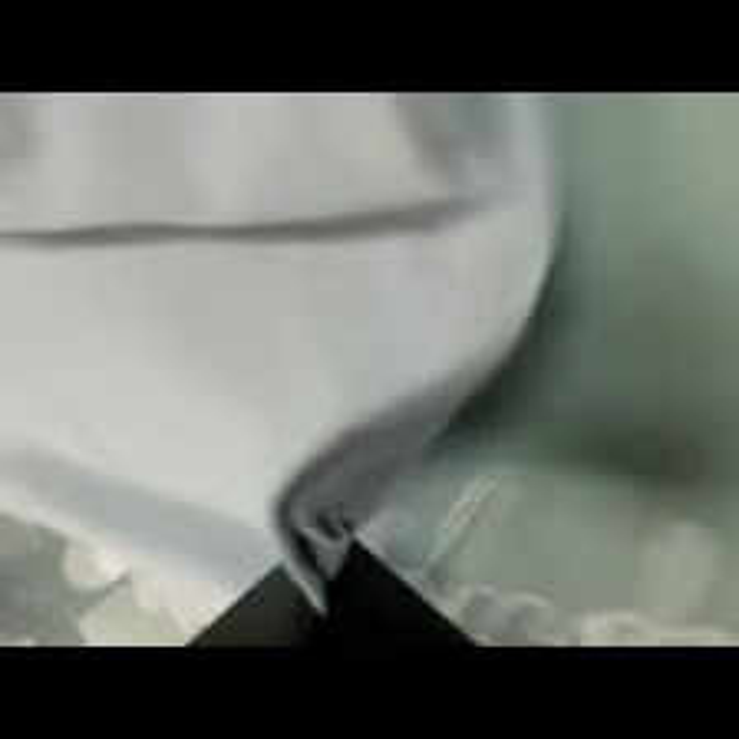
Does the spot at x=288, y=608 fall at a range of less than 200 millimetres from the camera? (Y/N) Y.
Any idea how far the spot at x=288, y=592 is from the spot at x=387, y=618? 23 millimetres.
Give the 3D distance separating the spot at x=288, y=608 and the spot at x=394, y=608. 21 millimetres.
